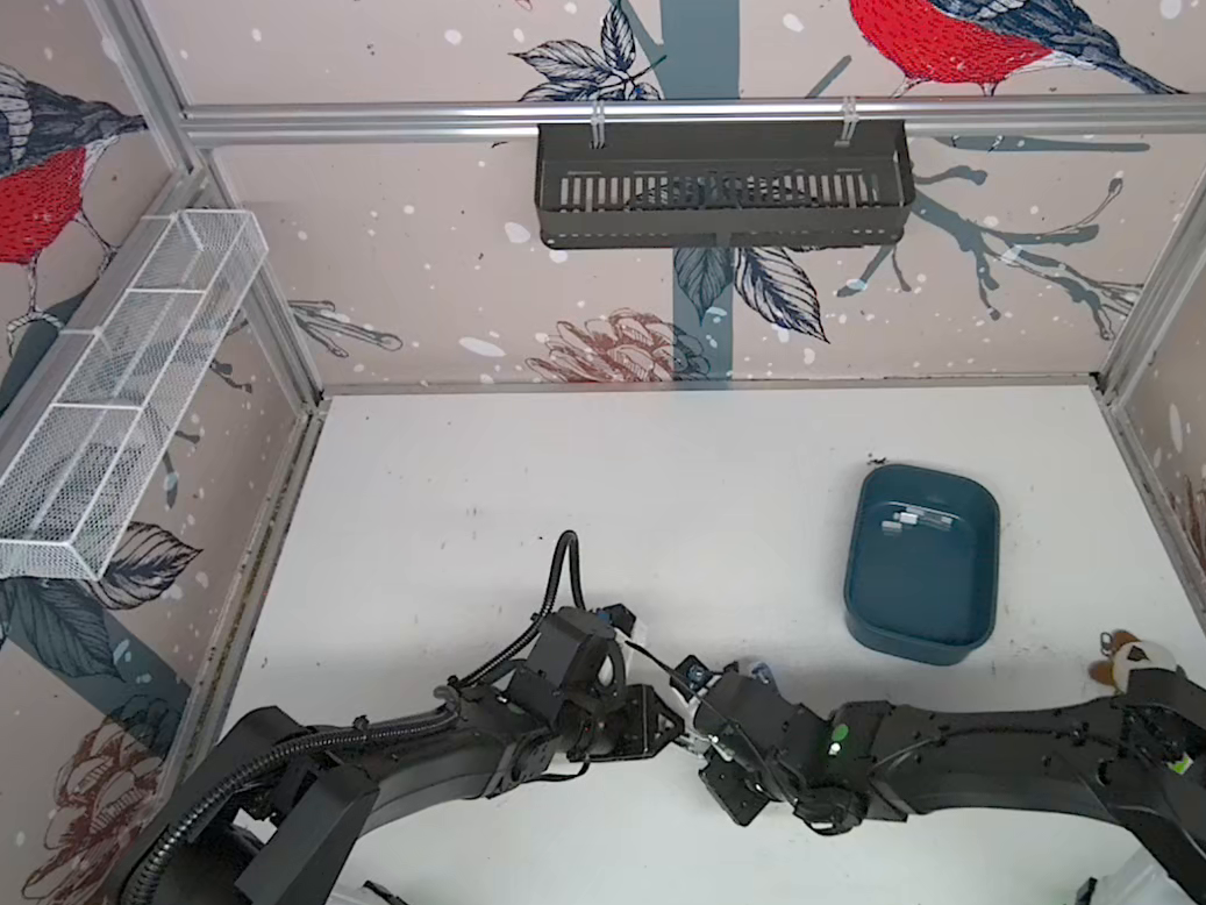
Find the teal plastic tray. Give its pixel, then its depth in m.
(922, 544), 1.060 m
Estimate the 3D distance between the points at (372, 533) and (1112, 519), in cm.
94.6
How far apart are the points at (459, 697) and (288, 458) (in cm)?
70.1
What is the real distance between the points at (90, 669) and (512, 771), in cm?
47.7
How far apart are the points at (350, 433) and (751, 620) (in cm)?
63.2
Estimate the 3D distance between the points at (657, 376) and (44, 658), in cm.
80.9
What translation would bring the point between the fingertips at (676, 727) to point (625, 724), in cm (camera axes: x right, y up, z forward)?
-4.9, 3.2, -9.1
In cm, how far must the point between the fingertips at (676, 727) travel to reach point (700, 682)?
14.2
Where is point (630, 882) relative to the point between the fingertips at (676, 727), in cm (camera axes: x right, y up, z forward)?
-4.4, -12.4, -7.5
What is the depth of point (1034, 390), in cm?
122.8
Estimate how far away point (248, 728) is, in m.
0.481
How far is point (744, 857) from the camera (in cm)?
82.9
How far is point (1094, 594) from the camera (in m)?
1.003
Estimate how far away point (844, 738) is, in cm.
63.6
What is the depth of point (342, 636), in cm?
98.1
